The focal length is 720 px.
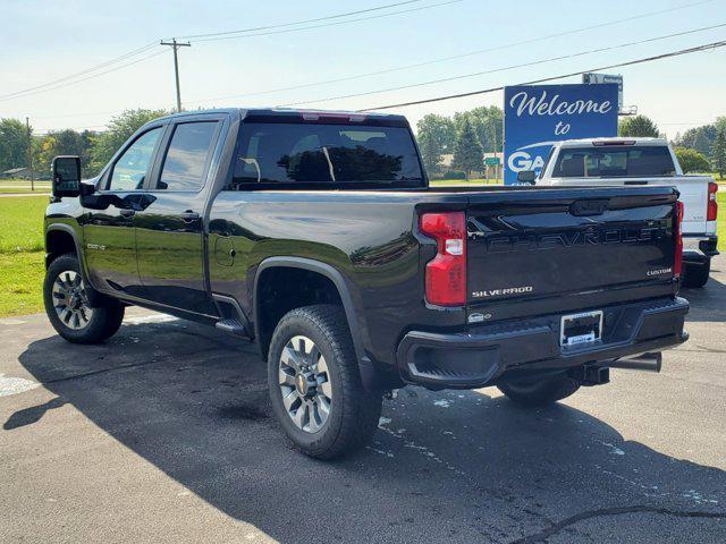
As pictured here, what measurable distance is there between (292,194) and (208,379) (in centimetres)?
227

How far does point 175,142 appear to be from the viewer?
5410 mm

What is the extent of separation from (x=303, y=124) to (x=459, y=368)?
101 inches

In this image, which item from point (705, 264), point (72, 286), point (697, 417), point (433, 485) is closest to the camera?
point (433, 485)

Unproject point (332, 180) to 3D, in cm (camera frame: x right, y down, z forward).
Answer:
(-22, -67, 527)

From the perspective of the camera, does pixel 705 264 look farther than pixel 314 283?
Yes

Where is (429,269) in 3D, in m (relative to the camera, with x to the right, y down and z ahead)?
(0.30, -0.01, 3.31)

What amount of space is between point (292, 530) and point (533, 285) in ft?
5.25

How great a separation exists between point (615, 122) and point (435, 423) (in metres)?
14.6

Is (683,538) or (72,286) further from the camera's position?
(72,286)

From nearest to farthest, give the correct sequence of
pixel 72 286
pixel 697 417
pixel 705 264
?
pixel 697 417
pixel 72 286
pixel 705 264

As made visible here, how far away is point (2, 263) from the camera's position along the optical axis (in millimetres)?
13969

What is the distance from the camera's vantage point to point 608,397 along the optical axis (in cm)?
520

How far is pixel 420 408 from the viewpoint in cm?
498

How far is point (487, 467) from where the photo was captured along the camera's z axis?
3938mm

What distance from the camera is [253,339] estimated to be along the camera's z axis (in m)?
4.72

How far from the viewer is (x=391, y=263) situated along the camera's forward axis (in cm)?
344

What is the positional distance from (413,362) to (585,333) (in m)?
0.93

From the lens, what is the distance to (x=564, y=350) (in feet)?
11.6

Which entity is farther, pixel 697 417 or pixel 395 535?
pixel 697 417

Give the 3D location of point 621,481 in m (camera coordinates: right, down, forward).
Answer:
(1.33, 1.08, 3.74)

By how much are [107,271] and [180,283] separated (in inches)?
48.7

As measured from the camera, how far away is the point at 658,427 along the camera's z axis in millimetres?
4523
